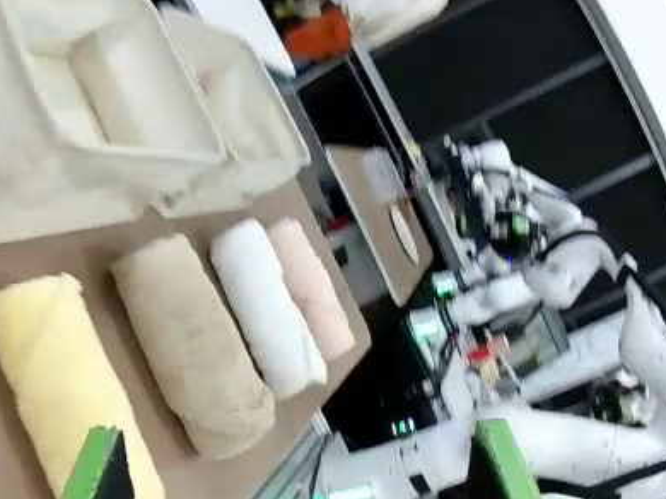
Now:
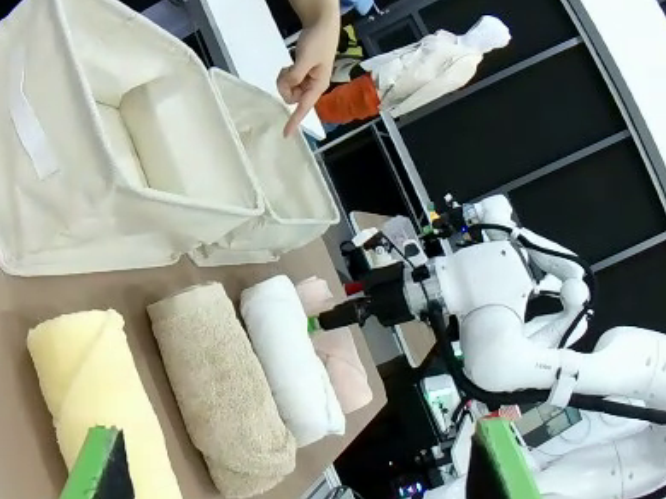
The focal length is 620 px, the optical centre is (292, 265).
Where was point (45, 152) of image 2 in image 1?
out of view
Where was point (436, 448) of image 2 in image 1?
[425, 383]
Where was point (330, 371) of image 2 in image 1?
[308, 318]
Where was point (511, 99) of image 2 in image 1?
[485, 27]
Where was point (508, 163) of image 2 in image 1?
[484, 91]
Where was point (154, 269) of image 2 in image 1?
[114, 225]
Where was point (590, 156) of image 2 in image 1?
[567, 81]
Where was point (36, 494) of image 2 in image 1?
[2, 477]
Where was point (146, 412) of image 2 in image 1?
[109, 380]
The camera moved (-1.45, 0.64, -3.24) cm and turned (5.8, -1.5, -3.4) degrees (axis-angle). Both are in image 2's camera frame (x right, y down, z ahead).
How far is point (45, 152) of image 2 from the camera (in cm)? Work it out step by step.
In image 1: out of view, so can't triangulate
Estimated depth ≈ 43.7 cm
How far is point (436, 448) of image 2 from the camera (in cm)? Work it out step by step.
In image 1: (425, 383)
Lens distortion: too large to triangulate
Estimated depth ≈ 214.0 cm
